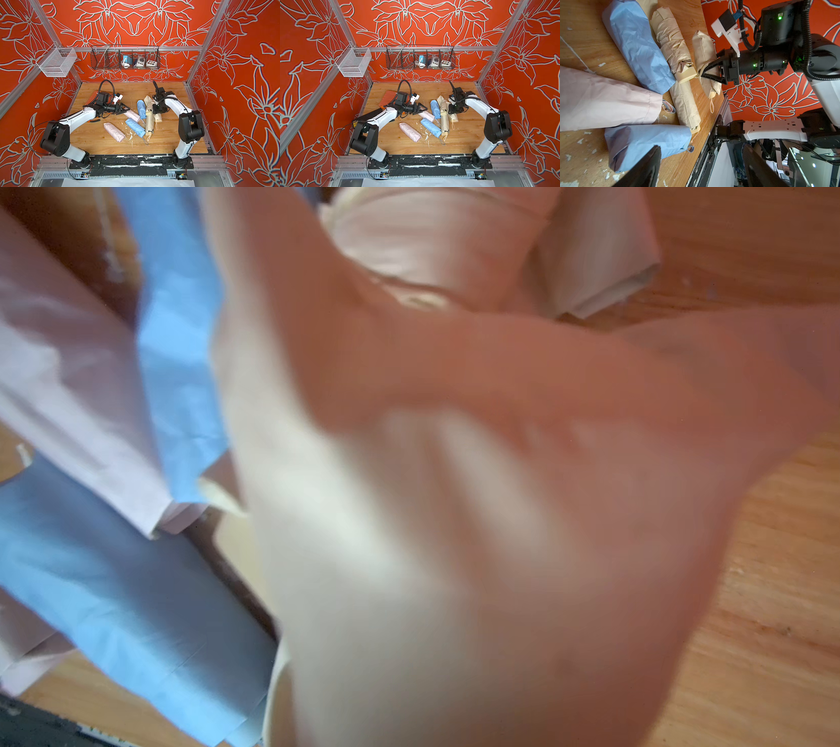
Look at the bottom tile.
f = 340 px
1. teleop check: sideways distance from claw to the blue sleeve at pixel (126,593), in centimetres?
left 16
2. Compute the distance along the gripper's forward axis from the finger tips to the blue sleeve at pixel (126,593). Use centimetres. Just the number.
5
